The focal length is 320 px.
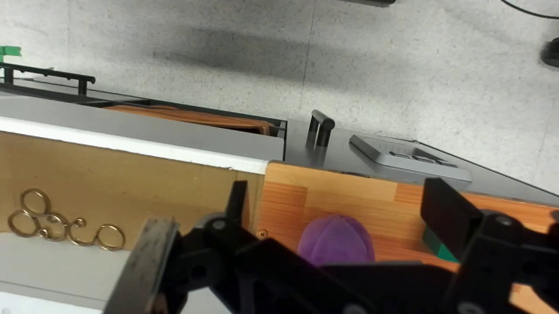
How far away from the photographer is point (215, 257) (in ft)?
0.358

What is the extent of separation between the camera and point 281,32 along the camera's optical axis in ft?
2.701

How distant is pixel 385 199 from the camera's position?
0.268 meters

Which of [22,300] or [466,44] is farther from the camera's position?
[466,44]

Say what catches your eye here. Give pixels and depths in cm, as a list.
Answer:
- purple toy (336,240): 25.0 cm

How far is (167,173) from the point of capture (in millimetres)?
367

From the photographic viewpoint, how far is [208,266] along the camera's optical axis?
113mm

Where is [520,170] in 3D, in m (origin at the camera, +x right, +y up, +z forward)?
(0.657, -0.033, 0.877)

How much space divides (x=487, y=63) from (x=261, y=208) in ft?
2.682

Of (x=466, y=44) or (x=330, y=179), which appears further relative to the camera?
(x=466, y=44)

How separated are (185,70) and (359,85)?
462 mm

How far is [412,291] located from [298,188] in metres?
0.186

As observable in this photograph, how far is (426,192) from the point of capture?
159mm

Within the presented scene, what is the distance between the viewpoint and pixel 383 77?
83.8cm

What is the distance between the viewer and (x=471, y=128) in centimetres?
85.7

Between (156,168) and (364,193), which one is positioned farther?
(156,168)

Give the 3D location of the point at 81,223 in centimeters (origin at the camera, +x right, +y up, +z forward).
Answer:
(-24.1, -7.9, 38.8)
